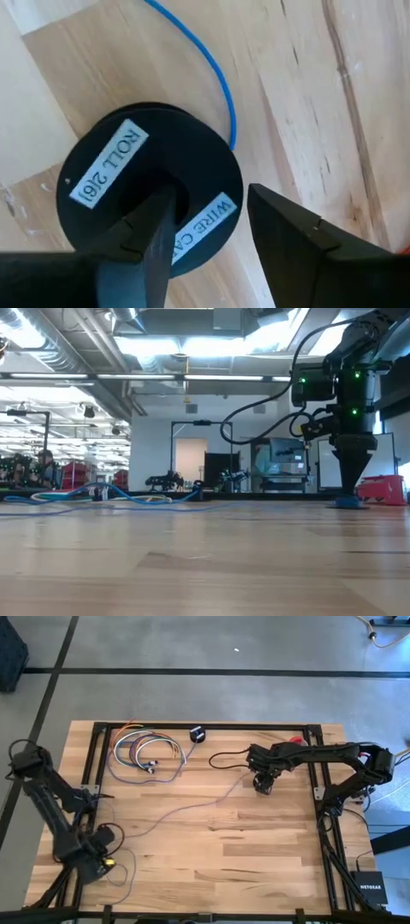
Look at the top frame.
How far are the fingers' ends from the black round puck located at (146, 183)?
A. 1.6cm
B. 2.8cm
B.
